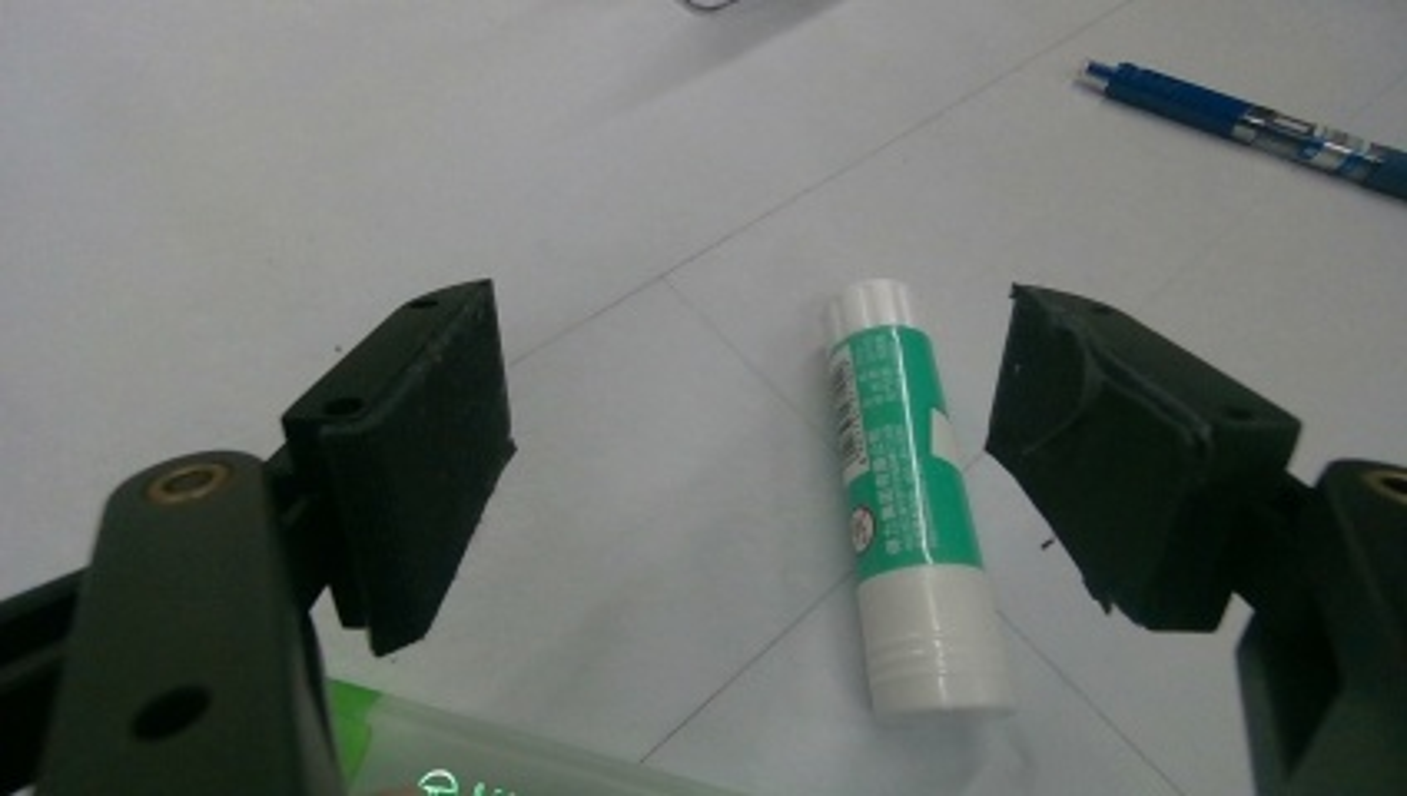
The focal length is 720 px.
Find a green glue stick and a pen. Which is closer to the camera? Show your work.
Green glue stick: at (930, 625), depth ≈ 13.1 cm
Pen: at (1312, 144), depth ≈ 23.8 cm
Depths: 13.1 < 23.8
Answer: green glue stick
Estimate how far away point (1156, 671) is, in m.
0.152
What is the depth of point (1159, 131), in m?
0.249
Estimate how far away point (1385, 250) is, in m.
0.225
